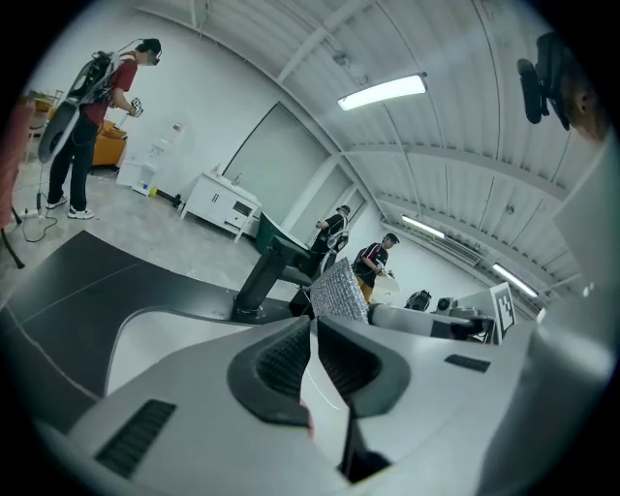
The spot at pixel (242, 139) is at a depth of 2.0 m.
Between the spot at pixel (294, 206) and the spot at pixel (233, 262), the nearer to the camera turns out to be the spot at pixel (233, 262).
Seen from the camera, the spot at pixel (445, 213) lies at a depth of 2.4 m.
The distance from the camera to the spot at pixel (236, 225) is 2.1 m.
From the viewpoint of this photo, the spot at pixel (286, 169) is 2.6 m away.
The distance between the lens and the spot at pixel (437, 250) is 3.1 m.
